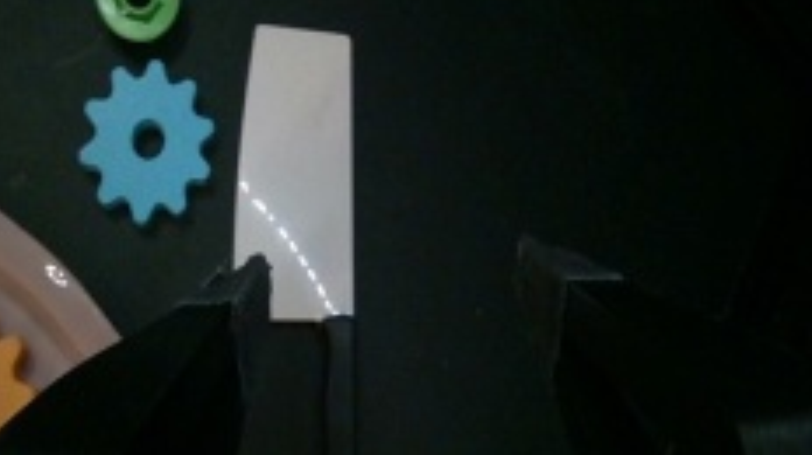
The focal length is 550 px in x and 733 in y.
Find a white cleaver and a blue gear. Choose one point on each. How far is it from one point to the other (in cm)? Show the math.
White cleaver: pixel (302, 176), depth ≈ 26.1 cm
Blue gear: pixel (145, 141), depth ≈ 24.5 cm
Gap in the image plane ≈ 7.0 cm
Depth gap = 26.1 − 24.5 = 1.6 cm
Total distance = √(gap in the image plane² + depth gap²) = √(7.0² + 1.6²) = 7.2 cm
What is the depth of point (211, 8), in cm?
26.4
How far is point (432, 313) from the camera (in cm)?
26.8
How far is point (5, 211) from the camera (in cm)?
22.8
